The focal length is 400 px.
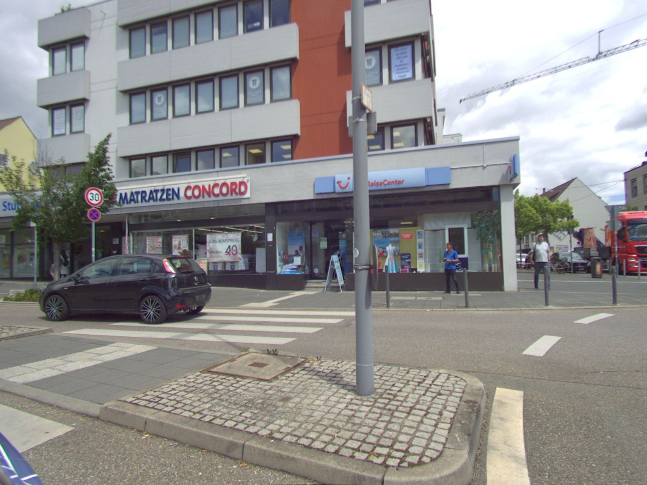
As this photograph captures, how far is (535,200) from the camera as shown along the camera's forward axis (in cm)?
2590

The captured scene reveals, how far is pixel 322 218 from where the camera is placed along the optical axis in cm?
1555

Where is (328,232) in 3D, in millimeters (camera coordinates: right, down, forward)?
(323, -592, 23782)

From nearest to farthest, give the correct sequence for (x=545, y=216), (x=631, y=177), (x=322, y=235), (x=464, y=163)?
(x=464, y=163), (x=322, y=235), (x=545, y=216), (x=631, y=177)

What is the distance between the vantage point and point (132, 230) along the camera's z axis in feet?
59.9

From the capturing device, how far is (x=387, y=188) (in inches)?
571

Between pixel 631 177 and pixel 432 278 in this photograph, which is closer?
pixel 432 278

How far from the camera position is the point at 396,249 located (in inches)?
600

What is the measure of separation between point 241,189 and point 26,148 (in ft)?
98.3

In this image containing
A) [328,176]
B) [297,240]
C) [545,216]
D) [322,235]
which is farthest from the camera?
[545,216]

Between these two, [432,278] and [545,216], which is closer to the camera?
[432,278]

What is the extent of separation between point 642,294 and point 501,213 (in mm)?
5211

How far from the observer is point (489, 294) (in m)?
13.1

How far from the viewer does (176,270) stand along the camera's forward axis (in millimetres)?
9645

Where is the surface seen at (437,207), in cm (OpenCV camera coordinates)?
(400, -120, 1427)

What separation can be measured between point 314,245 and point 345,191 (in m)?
4.30

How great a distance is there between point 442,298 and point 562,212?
61.4ft

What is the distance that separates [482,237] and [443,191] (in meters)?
2.06

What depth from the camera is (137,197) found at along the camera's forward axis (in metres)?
17.9

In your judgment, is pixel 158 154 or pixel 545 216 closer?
pixel 158 154

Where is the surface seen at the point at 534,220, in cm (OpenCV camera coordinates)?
(1343, -133, 2589)

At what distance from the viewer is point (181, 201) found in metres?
17.2

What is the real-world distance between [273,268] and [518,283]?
29.0ft
